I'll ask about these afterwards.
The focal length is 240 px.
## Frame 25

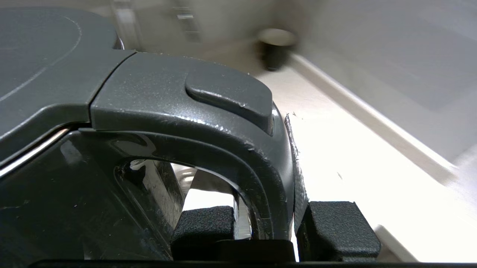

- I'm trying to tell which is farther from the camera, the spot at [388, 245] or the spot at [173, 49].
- the spot at [173, 49]
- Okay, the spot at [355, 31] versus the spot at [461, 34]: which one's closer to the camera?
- the spot at [461, 34]
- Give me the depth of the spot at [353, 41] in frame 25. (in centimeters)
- about 53.3 cm
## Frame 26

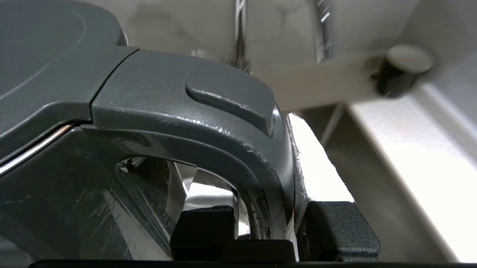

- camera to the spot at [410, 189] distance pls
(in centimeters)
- about 44.0 cm
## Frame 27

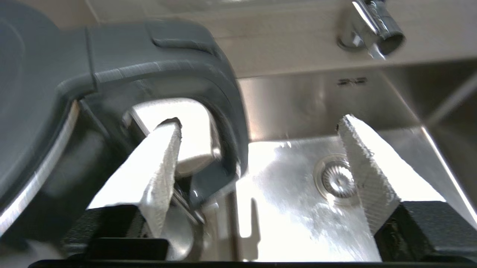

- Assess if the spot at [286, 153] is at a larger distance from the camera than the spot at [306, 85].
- yep
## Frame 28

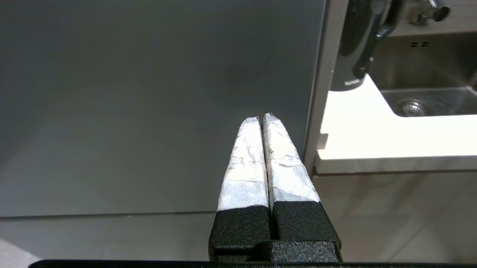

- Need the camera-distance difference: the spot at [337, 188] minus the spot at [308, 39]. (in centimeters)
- about 29.7 cm
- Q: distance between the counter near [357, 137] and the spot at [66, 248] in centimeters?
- about 65.7 cm
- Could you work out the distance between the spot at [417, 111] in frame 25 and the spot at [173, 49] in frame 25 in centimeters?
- about 57.7 cm
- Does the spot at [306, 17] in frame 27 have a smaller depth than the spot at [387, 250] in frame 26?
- yep
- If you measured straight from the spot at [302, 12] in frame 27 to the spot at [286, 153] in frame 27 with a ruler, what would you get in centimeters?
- about 28.1 cm
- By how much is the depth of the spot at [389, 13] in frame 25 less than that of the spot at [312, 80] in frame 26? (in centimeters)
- 15.8 cm
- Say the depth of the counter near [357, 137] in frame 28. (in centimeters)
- about 44.1 cm
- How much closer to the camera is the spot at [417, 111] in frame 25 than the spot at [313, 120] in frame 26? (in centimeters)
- 10.6 cm
